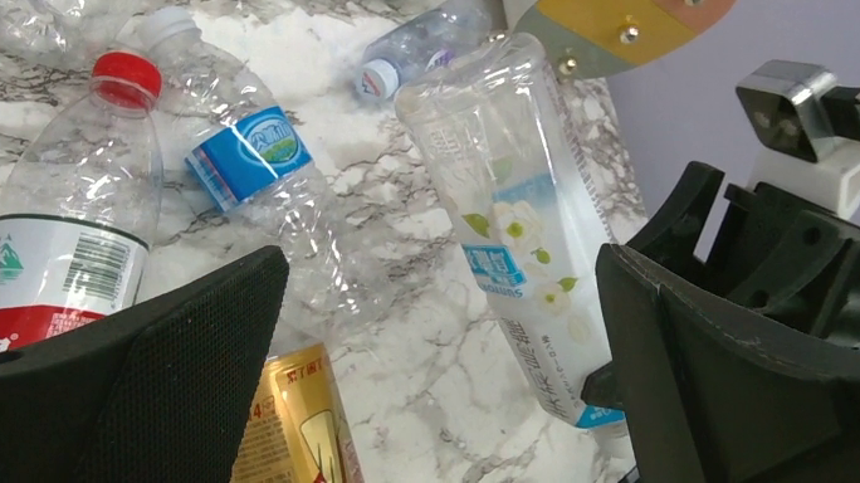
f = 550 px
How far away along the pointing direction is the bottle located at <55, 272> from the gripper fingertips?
~35 millimeters

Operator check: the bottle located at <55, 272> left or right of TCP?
left

